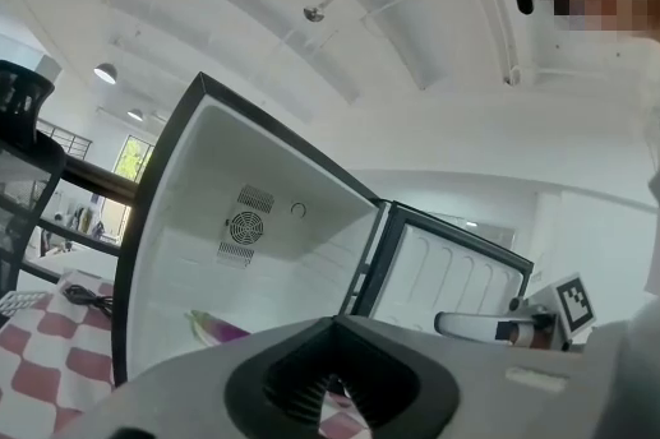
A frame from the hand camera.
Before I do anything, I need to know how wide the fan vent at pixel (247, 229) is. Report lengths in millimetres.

83 millimetres

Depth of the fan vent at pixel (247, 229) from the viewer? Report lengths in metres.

Depth: 0.467 metres.

